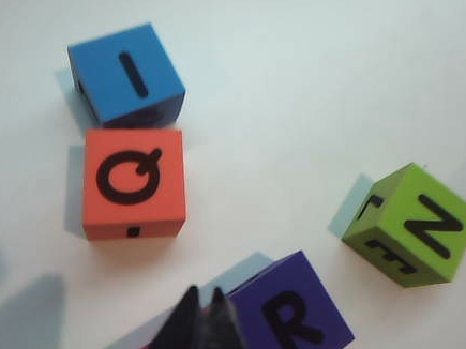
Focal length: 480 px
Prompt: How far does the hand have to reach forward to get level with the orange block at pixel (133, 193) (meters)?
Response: That'd be 0.132 m.

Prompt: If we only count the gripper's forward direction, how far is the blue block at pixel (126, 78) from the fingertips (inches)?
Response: About 7.2 in.

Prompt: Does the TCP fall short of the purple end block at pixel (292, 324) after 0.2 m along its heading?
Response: No.

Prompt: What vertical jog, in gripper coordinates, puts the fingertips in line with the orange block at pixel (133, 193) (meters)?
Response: Go 0.078 m down.

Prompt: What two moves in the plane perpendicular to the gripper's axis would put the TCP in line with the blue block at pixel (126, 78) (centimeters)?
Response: You'd move 6.3 cm to the left and 3.7 cm down.

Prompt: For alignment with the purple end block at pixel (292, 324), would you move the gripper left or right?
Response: I'd say right.

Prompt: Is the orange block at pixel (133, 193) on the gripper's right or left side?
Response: From what I can see, left.

